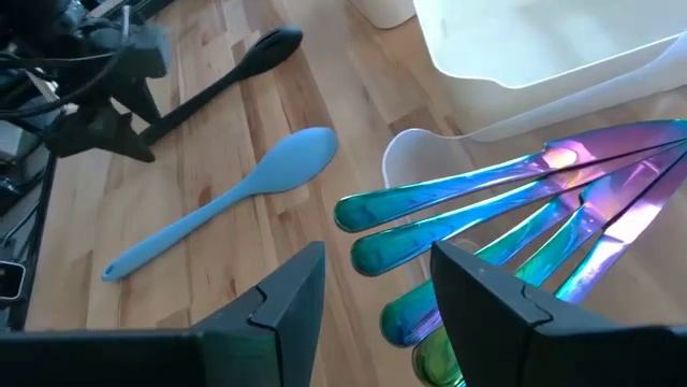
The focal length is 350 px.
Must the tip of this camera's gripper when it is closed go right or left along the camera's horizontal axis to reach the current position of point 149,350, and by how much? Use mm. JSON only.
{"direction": "left", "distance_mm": 30}

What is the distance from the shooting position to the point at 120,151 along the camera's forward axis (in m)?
0.35

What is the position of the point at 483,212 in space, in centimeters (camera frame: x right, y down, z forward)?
(6.7, 0.9, 17.4)

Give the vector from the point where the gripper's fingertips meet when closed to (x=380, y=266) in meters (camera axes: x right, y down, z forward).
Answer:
(0.003, 0.014, 0.050)

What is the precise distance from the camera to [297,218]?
303mm

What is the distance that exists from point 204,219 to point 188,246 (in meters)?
0.03

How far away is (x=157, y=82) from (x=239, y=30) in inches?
5.70

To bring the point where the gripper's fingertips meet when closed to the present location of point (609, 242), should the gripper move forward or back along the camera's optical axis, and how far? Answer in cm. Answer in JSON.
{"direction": "forward", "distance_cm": 5.7}

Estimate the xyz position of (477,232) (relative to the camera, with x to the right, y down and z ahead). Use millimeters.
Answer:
(87, 27, 239)

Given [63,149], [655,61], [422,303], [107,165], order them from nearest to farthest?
1. [422,303]
2. [655,61]
3. [63,149]
4. [107,165]

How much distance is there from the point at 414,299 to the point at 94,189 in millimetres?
465

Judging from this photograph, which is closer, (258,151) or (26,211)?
(258,151)

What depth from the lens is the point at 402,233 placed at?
0.541ft

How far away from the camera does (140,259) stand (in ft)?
1.13

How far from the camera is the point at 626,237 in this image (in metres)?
0.17

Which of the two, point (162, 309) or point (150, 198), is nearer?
point (162, 309)

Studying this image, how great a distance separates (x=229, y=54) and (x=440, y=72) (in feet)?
1.14

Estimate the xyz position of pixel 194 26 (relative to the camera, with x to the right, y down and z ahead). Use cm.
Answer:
(-23.9, -25.7, 53.0)

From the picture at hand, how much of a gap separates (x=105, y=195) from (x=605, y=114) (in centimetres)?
51.9

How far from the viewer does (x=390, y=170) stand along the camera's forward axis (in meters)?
0.20

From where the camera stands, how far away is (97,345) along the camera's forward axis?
0.03 metres

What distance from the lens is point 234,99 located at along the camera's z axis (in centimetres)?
41.1

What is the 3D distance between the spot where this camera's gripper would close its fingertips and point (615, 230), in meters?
0.13

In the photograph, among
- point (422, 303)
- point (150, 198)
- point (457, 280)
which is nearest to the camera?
point (457, 280)

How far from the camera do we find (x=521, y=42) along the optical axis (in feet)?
0.95

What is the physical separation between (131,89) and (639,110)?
448mm
